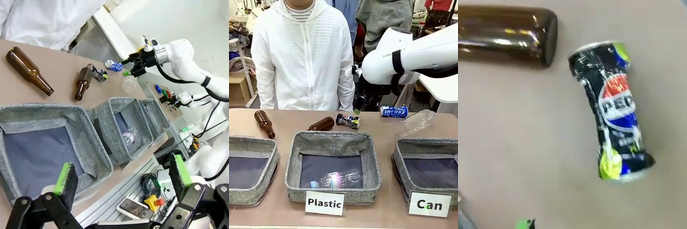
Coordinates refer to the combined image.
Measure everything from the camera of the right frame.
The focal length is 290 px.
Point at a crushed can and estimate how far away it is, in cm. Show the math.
Pixel: (614, 122)
Opposite edges: (594, 43), (631, 179)
Apparent size = √((631 - 594)² + (179 - 43)²) = 141 px
Physical size ≈ 11.2 cm
Distance = focal length · physical size / apparent size = 290 · 11.2 / 141 = 23.0 cm
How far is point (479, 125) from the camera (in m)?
0.270
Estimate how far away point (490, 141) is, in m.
0.271
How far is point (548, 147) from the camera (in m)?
0.273
